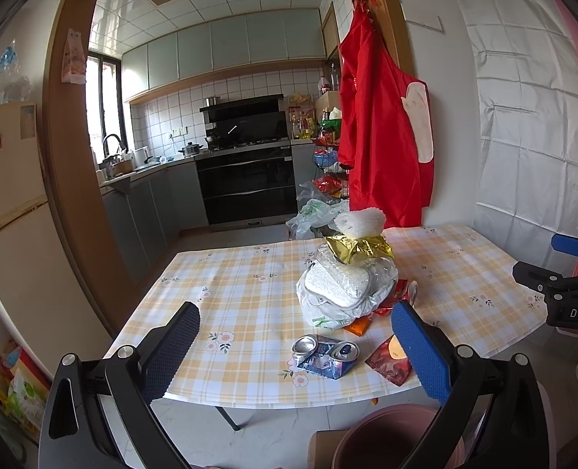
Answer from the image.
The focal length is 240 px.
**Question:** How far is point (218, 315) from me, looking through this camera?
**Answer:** Roughly 533 mm.

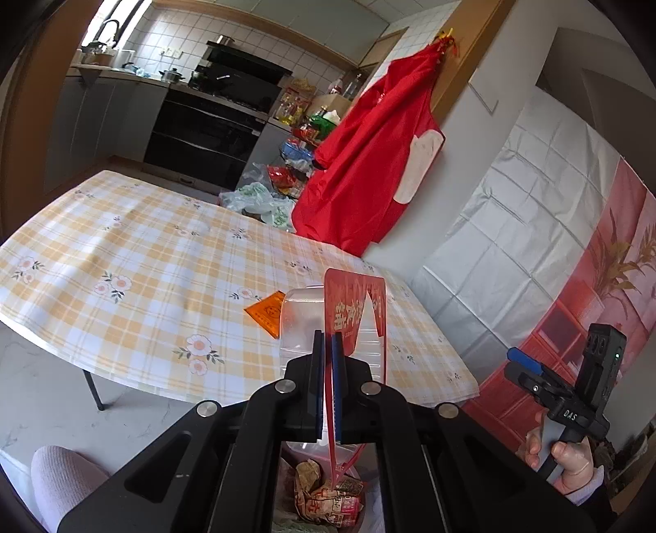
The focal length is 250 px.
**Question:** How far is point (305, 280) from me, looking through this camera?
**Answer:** Roughly 629 mm.

